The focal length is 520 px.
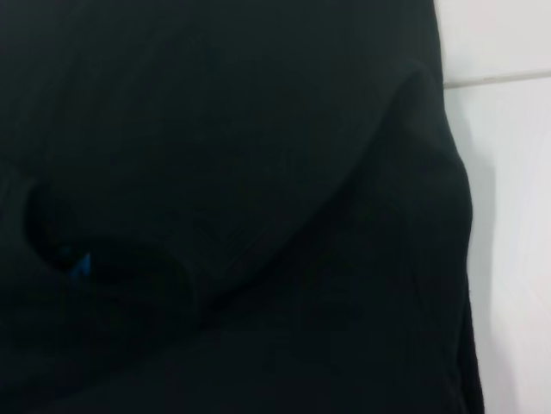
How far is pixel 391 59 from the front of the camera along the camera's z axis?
0.305 meters

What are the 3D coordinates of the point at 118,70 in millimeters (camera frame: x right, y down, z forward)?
(-114, -98, 371)

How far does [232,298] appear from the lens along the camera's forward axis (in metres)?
0.259

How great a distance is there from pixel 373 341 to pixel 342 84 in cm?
15.3

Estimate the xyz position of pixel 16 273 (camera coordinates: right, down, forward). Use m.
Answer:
(-0.154, 0.038, 0.307)

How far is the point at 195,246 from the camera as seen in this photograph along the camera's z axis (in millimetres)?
279

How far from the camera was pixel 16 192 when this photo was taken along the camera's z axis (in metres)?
0.340

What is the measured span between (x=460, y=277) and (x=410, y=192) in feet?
0.157

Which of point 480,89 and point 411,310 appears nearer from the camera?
point 411,310

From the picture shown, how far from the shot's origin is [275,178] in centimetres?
28.7

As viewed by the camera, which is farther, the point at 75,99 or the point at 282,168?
the point at 75,99

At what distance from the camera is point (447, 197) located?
25.0 centimetres

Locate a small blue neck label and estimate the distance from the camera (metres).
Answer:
(80,263), 0.295 metres

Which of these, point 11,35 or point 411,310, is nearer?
point 411,310

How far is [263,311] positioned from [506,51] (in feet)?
0.633

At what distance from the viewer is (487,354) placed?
0.224 m

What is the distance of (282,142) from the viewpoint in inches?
11.74

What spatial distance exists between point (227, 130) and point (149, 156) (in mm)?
52

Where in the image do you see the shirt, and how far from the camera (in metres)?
(259, 172), 0.292 metres
